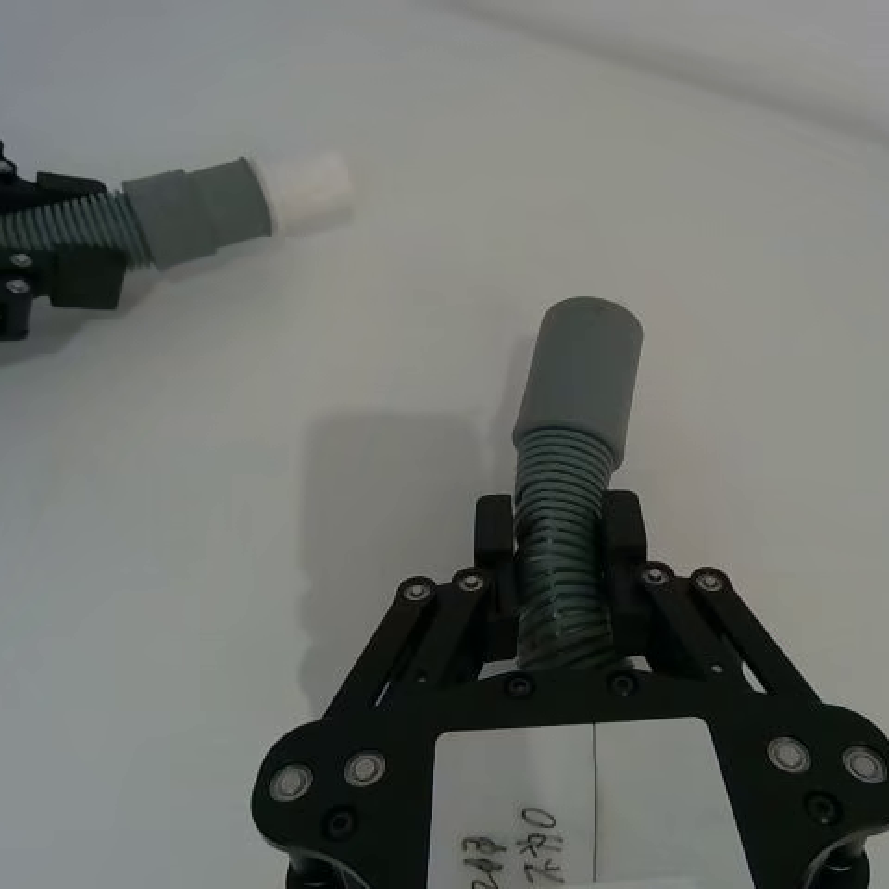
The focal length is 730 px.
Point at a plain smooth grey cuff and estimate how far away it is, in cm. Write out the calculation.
Pixel: (582, 367)
Edge pixels: (531, 366), (632, 391)
Apparent span = √((632 - 531)² + (391 - 366)²) = 104 px
True span ≈ 2.5 cm
Depth = focal length · true span / apparent span = 730 · 2.5 / 104 = 17.5 cm
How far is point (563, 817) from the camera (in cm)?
9.6
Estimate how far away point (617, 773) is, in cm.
10.2
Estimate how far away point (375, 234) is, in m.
0.226
